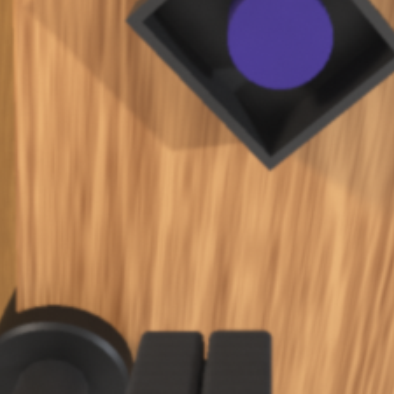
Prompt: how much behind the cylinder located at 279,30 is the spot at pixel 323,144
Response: Around 7.1 centimeters.

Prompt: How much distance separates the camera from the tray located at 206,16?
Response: Around 38.1 centimeters.

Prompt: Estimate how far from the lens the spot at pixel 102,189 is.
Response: Around 43.1 centimeters.

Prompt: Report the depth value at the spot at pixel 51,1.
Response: Around 38.5 centimeters.

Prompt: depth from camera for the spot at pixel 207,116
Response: Around 40.8 centimeters.

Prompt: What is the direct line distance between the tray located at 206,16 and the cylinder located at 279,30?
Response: Around 5.4 centimeters.

